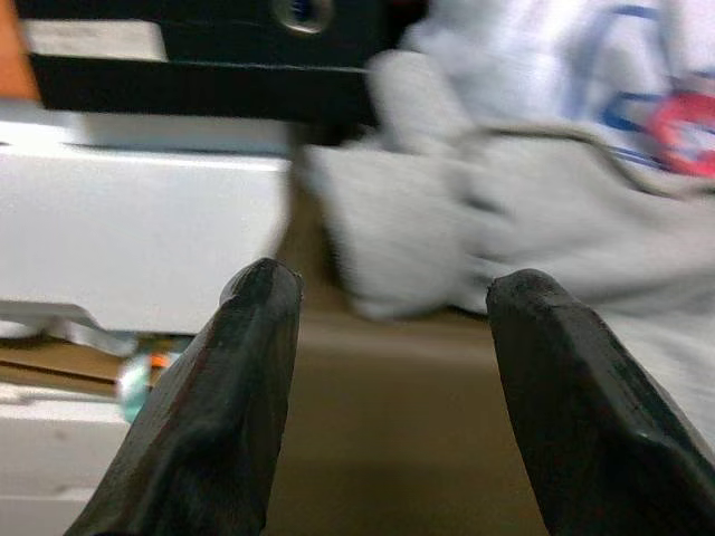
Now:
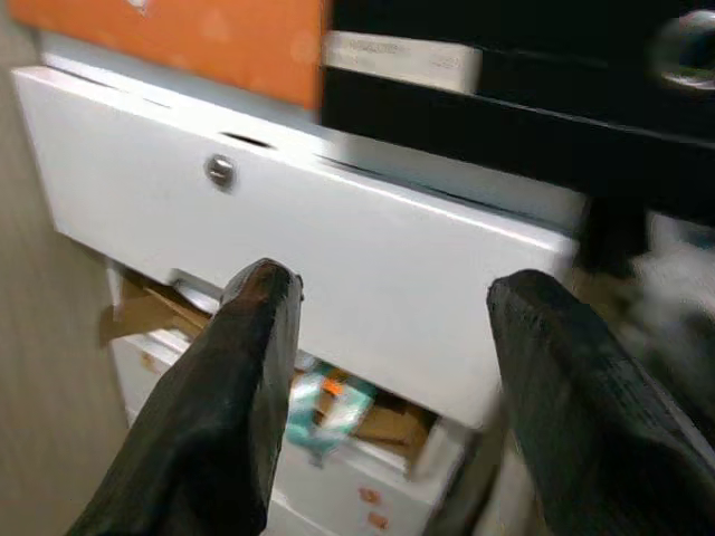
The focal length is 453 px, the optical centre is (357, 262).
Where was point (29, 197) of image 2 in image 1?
out of view
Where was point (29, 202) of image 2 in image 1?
out of view
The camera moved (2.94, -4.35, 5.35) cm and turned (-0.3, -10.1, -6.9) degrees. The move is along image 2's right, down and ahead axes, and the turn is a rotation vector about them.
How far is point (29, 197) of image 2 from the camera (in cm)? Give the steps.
In image 1: out of view, so can't triangulate
Estimated depth ≈ 38.8 cm
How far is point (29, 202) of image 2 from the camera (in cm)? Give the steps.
In image 1: out of view, so can't triangulate
Estimated depth ≈ 39.0 cm
